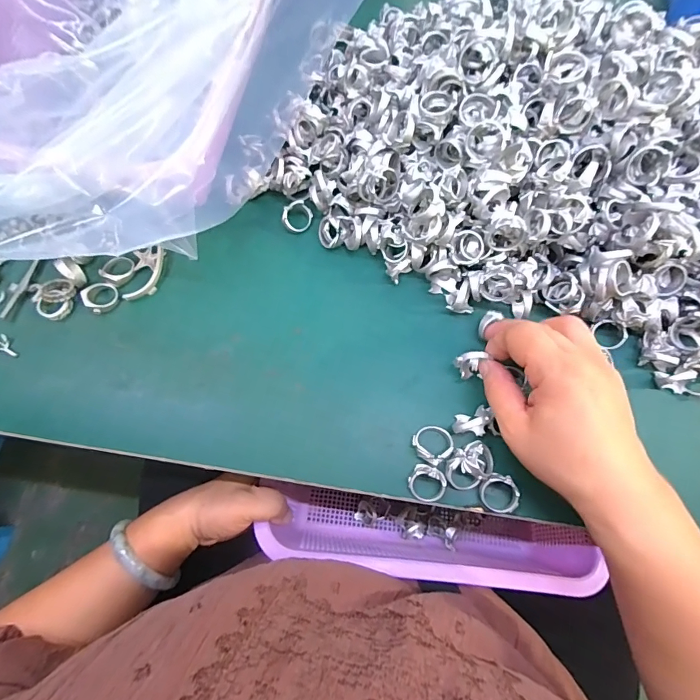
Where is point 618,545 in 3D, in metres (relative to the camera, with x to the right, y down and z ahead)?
(0.141, 0.103, 0.211)

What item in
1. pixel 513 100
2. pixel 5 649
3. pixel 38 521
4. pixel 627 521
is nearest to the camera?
pixel 627 521

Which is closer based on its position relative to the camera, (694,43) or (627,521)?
(627,521)

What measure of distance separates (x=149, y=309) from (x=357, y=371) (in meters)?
0.169

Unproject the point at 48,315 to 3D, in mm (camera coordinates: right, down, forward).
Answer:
(-229, -26, 305)

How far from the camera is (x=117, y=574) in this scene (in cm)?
29.3

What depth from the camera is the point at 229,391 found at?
0.971ft

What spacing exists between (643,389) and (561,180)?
161 mm

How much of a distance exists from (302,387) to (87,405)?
0.154 meters

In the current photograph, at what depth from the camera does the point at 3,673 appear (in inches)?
8.70

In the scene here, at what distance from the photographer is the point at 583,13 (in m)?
0.291

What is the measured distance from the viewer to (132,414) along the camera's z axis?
0.937 feet

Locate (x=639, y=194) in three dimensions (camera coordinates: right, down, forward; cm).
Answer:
(19.9, -10.7, 27.7)

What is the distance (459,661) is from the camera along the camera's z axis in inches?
7.47

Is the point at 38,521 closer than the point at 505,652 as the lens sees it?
No

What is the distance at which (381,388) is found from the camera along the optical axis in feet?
0.959

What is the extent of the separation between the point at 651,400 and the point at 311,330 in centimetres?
25.3

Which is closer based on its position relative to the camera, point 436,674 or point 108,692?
point 108,692

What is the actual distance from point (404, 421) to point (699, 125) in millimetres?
288

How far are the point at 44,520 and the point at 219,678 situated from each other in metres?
1.090

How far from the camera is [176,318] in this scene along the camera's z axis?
306mm

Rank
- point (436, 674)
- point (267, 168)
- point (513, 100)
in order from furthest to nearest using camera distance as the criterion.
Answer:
point (267, 168)
point (513, 100)
point (436, 674)

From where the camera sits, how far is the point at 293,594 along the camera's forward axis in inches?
8.66
